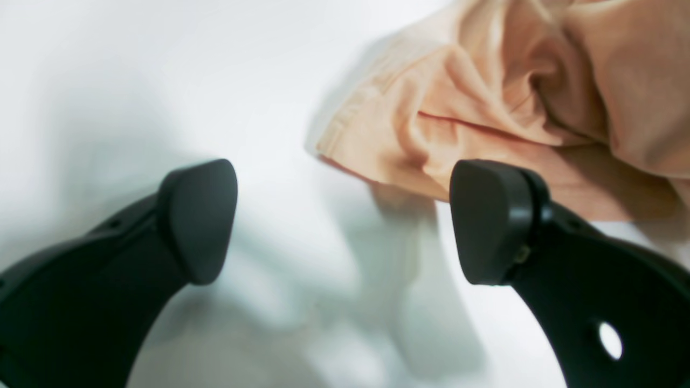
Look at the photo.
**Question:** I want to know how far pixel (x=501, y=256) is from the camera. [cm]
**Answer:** 7.2

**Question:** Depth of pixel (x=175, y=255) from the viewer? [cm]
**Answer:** 7.3

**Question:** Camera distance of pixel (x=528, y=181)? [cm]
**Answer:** 7.1

